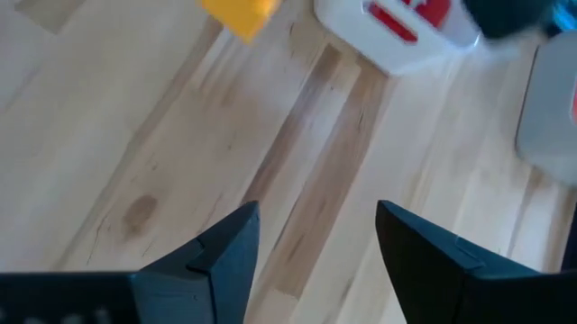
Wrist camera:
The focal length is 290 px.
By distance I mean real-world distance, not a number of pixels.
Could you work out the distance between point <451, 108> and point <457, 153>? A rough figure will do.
5cm

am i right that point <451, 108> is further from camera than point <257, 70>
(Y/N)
Y

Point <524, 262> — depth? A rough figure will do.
36cm

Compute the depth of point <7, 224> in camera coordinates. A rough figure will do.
20cm

